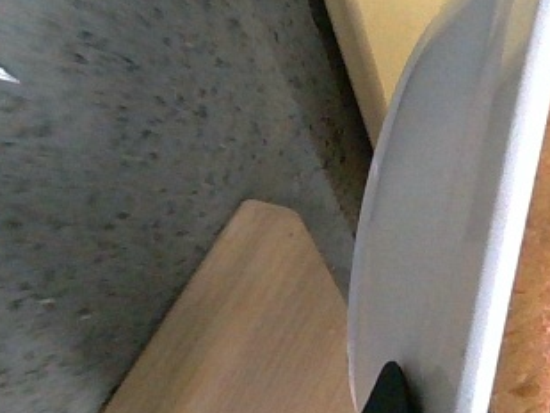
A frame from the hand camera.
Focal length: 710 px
Seen from the camera, the spot at 339,16 lies at a depth of nineteen centimetres.
Between the spot at 121,116 and the spot at 253,15, the greater distance from the camera belongs to the spot at 253,15.
Measured from the camera, the spot at 162,396 sits behind the spot at 13,371 by two centimetres.
